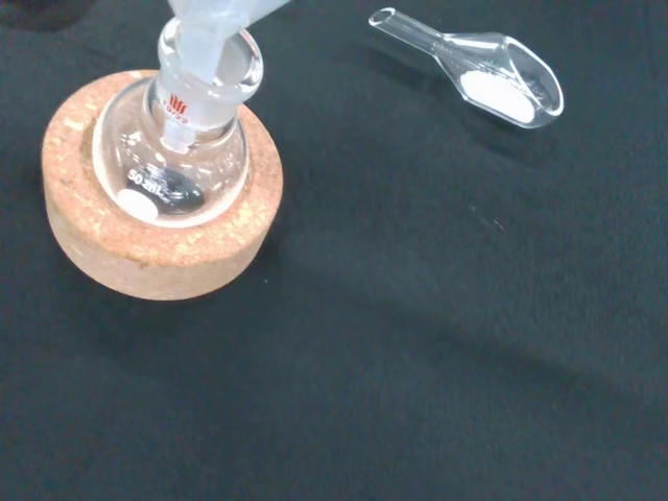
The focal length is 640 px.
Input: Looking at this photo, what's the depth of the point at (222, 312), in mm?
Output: 230 millimetres
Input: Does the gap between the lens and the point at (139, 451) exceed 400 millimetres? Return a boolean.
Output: false
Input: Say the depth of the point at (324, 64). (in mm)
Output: 302 millimetres
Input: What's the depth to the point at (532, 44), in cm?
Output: 36.6 centimetres
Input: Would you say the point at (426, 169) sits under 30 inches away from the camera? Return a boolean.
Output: true
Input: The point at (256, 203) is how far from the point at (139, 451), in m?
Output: 0.088 metres
